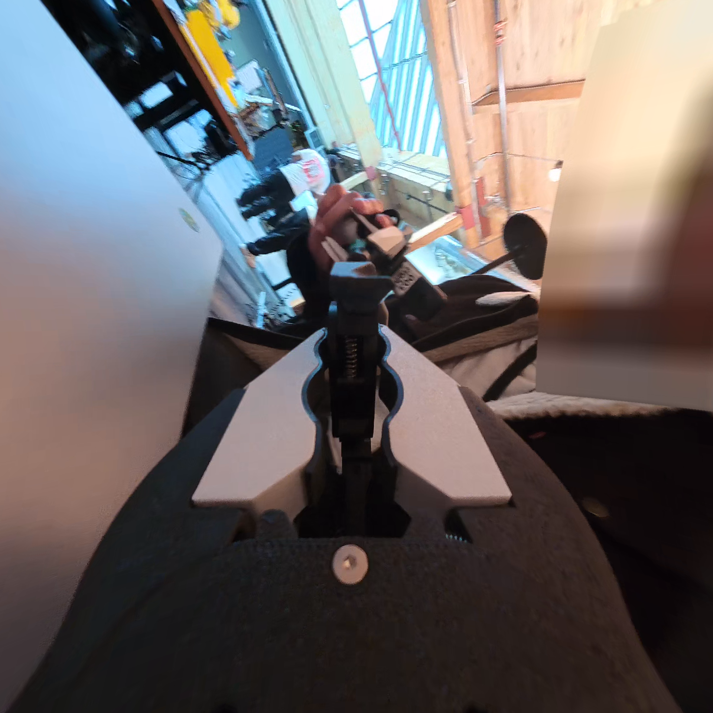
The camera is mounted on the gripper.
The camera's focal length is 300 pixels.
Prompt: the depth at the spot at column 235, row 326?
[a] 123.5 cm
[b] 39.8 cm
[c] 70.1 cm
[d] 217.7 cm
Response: [b]

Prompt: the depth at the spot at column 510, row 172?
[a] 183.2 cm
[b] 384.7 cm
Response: [b]

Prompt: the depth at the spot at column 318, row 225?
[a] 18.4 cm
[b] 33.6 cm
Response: [b]

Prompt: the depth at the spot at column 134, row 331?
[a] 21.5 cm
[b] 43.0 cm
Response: [a]

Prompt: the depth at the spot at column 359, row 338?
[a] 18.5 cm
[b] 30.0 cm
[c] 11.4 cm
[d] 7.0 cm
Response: [c]

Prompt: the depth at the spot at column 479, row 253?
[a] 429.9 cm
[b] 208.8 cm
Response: [a]

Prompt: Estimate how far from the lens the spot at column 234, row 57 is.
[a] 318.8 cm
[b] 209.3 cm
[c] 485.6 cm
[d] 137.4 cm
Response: [c]

